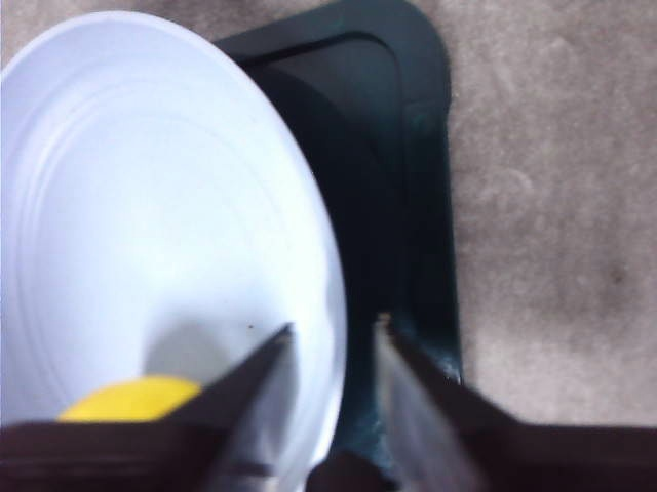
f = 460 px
Give the vertical distance between the gripper's pointing direction and the plate at (154,204) in the hand-mounted camera view. Measure in millimeters.

up 21 millimeters

How far to the left or right of where the gripper is pointing is the plate at (154,204) (millimeters)?

left 72 millimeters

Determine the vertical component, in the gripper camera image, of the lemon at (133,399)'s offset from the gripper's pointing line. Measure in millimeters.

down 30 millimeters

How much do the fingers need to go left or right to get in line with the lemon at (133,399) (millimeters)?

left 67 millimeters

Along the approach direction, how far is the plate at (154,204) past the fingertips (millimeters)?

71 millimeters

remaining gripper advance to the lemon at (133,399) (millimeters)?

19 millimeters

